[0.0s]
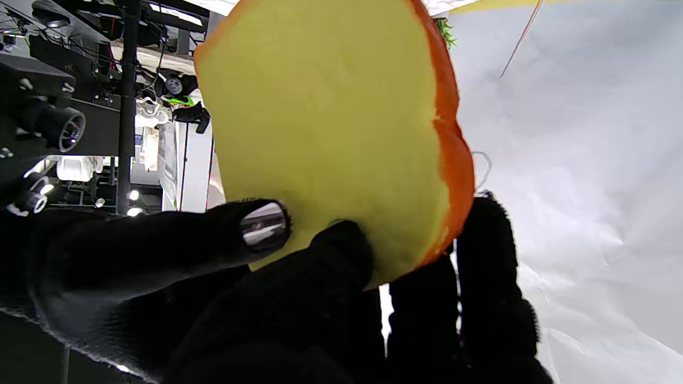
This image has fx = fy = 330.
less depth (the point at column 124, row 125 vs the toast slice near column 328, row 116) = the toast slice near column 328, row 116
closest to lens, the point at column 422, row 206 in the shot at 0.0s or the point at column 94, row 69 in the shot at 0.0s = the point at column 422, row 206 in the shot at 0.0s
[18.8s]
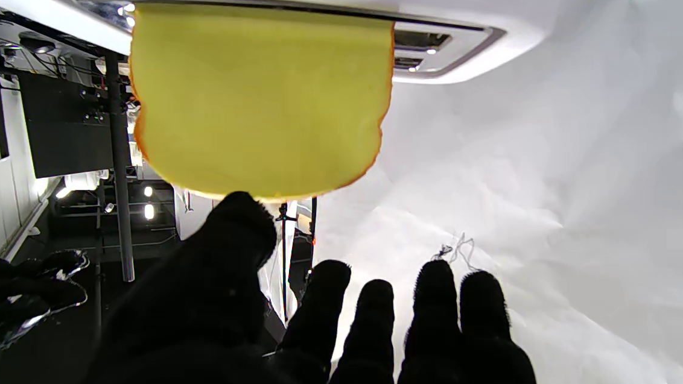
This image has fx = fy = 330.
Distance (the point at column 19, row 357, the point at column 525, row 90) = 479.6cm
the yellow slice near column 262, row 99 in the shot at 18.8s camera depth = 13.1cm
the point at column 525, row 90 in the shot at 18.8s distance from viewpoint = 63.6cm
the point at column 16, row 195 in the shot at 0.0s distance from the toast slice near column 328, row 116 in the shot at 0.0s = 14.0cm
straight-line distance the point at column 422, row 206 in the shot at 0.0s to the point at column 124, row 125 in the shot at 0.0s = 124.2cm
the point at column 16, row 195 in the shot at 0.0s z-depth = 14.1cm
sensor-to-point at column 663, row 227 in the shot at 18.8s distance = 49.5cm
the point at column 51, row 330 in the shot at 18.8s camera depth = 358.0cm
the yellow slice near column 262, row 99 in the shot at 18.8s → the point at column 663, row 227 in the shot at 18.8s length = 65.6cm
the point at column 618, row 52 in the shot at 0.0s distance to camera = 56.9cm
